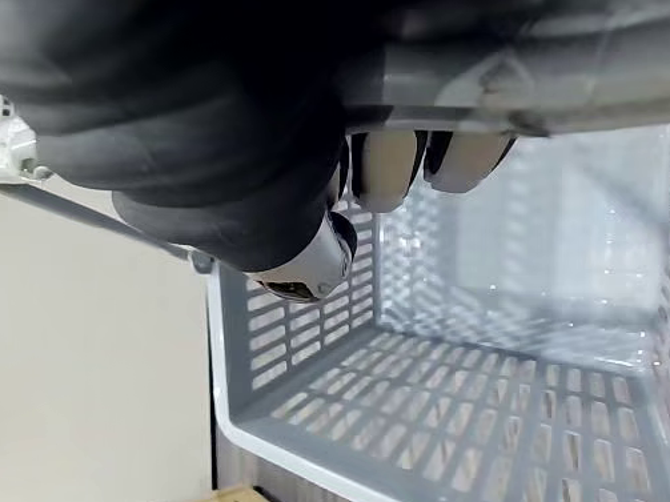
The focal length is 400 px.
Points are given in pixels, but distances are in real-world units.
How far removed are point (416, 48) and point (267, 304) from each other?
0.825 ft

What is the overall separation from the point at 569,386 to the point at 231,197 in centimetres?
31.4

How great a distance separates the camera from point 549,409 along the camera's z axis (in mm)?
272

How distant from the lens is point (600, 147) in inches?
10.98

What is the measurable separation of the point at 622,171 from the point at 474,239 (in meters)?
0.118

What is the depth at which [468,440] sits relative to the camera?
25.7cm

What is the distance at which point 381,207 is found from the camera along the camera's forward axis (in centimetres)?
10.6

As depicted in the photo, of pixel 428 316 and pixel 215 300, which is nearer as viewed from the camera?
pixel 215 300

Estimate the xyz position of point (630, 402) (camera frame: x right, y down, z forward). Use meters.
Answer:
(0.194, 0.100, 0.271)

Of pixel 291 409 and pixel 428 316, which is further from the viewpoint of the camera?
pixel 428 316

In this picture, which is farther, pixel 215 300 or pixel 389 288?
pixel 389 288

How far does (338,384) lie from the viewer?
0.312 meters

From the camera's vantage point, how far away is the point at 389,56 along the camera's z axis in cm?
6.1

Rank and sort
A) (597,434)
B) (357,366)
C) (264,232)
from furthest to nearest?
(357,366) → (597,434) → (264,232)

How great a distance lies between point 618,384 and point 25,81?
361 mm

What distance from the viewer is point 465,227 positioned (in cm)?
36.7

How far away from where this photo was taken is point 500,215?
0.342 m

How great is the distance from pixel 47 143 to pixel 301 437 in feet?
0.827

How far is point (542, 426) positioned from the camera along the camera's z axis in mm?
256

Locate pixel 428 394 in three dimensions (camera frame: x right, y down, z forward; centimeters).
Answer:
(6.7, 10.5, 29.4)

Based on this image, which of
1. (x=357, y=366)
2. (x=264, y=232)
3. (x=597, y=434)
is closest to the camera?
(x=264, y=232)

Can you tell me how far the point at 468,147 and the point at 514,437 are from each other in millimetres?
222

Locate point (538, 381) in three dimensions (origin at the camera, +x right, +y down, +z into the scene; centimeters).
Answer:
(15.0, 9.6, 30.2)
